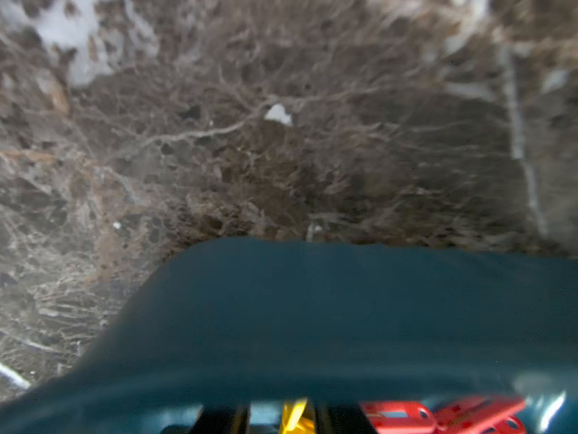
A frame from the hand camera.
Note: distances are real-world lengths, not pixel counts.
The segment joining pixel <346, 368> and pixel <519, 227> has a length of 10.3 centimeters.
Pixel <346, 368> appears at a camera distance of 6.4 centimeters.
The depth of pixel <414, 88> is 8.6 centimeters.
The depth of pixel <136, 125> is 7.8 centimeters.
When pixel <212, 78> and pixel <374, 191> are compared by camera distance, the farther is pixel <374, 191>.
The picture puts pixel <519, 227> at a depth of 11.1 centimeters.
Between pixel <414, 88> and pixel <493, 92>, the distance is 3.0 centimeters.
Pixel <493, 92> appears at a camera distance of 9.0 centimeters.
